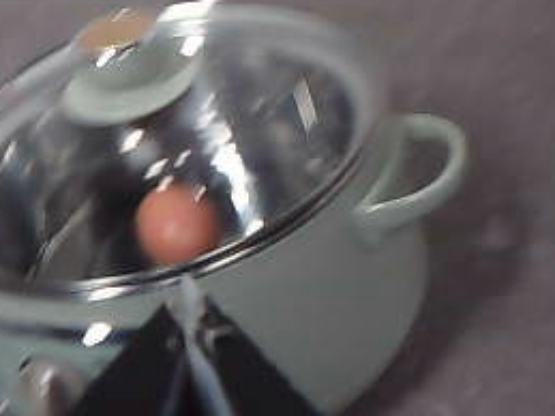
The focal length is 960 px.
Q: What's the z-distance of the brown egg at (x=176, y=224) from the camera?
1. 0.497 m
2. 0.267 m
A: 1
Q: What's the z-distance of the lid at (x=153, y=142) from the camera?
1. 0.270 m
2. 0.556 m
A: 2
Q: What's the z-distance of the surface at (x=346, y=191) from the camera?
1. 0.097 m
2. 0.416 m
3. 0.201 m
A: 2
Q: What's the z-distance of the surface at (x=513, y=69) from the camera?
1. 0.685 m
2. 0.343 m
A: 1
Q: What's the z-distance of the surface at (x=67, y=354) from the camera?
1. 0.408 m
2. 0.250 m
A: 1
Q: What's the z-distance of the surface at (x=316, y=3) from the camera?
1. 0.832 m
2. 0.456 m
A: 1
